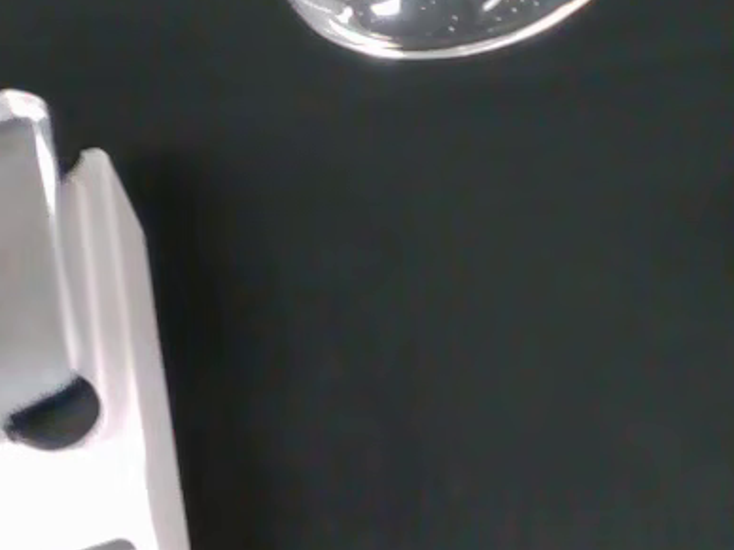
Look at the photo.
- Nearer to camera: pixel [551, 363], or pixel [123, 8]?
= pixel [551, 363]
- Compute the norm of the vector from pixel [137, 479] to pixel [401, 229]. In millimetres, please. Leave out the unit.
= 174
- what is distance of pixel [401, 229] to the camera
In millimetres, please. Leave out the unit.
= 479
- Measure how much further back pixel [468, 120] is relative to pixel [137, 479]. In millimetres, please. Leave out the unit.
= 168
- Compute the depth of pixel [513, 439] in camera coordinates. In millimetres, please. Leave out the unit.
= 404
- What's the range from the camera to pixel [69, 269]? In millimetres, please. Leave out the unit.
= 402
